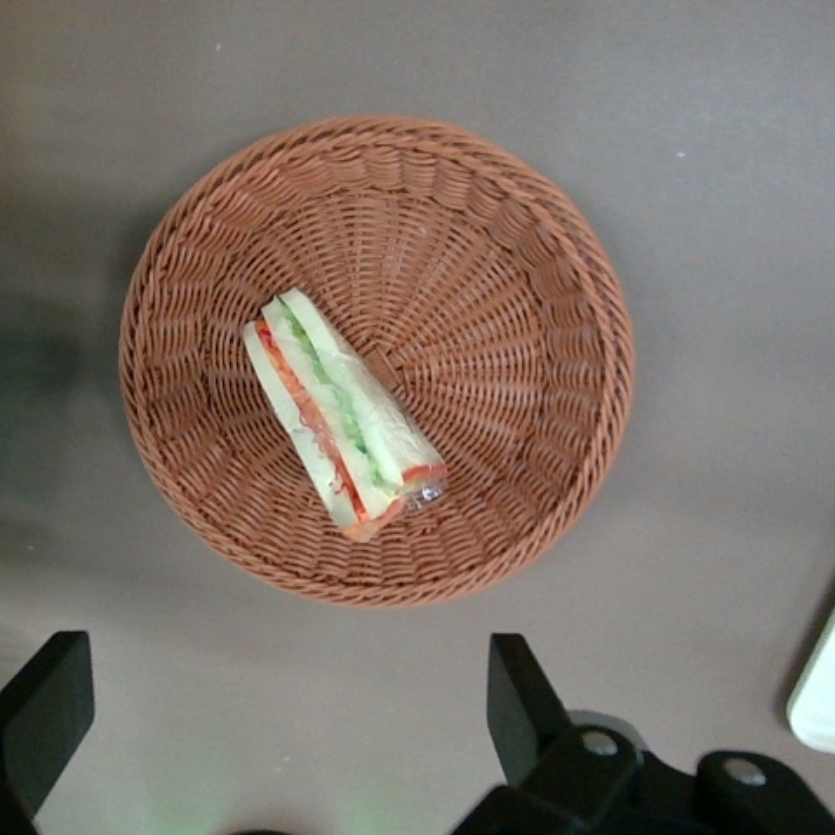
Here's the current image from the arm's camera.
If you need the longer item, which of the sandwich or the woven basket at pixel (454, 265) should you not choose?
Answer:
The sandwich.
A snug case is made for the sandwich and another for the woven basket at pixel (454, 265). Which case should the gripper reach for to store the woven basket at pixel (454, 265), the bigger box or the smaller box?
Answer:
The bigger box.
